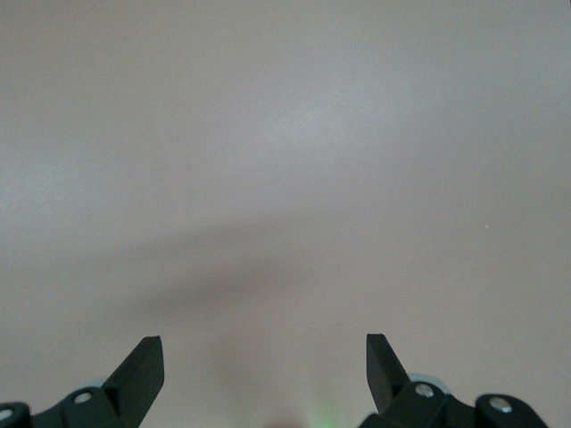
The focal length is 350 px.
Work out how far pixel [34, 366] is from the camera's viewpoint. 26.9 inches
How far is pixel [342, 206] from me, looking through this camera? 25.7 inches
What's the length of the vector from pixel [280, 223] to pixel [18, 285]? 20.5 inches
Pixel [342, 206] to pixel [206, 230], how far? 10.3 inches
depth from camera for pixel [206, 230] 25.8 inches
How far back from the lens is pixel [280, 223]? 25.8 inches
